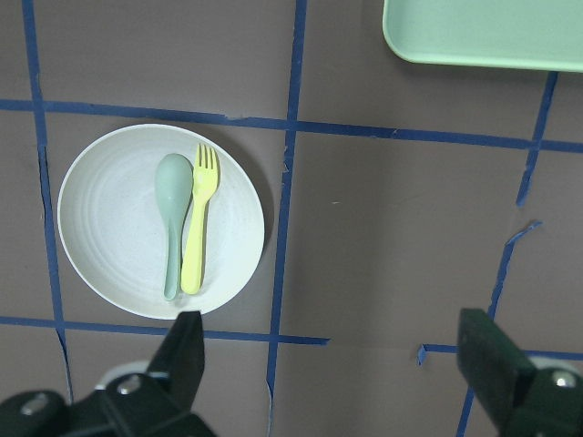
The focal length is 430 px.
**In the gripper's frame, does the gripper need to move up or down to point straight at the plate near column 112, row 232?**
It's down.

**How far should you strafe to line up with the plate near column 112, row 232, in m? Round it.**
Estimate: 0.21 meters to the left.

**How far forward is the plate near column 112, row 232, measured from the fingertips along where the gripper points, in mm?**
271 millimeters along the approach axis.

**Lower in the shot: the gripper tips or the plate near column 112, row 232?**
The gripper tips are lower in the shot.

